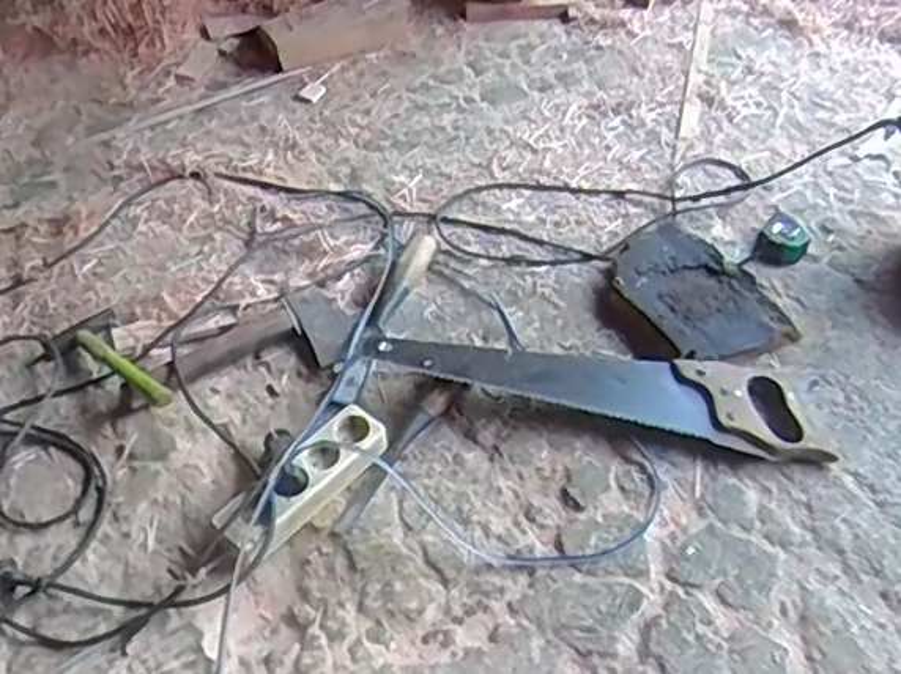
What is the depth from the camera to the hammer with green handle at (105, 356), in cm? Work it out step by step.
Edges: (93, 315), (160, 406)
Physical size across the view ≈ 12.9 cm
Size in the image = √((160 - 93)² + (406 - 315)²) = 113 px
Focal length ≈ 880 px
Distance = focal length · physical size / size in the image = 880 · 12.9 / 113 = 100.5 cm
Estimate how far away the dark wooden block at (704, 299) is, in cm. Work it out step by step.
Edges: (637, 234), (757, 355)
Physical size across the view ≈ 21.8 cm
Size in the image = √((757 - 637)² + (355 - 234)²) = 170 px
Distance = focal length · physical size / size in the image = 880 · 21.8 / 170 = 112.8 cm
